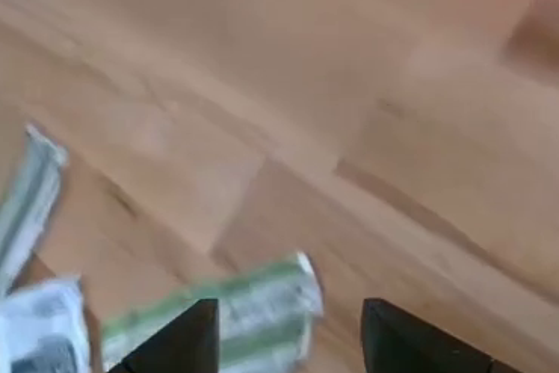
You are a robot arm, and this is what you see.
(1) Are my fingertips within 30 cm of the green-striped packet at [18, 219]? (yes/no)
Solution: yes
